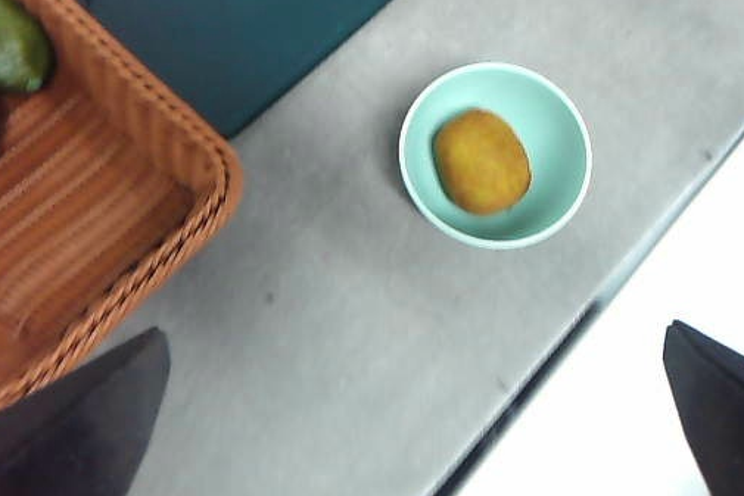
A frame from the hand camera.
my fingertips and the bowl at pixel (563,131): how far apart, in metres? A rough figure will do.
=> ~0.33 metres
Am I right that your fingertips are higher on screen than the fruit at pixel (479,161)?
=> no
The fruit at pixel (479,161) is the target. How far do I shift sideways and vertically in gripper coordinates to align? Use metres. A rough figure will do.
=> 0.04 metres right and 0.06 metres down
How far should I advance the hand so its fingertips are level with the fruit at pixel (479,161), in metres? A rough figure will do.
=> ~0.30 metres
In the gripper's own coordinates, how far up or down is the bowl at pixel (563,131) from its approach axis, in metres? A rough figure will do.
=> 0.05 metres down
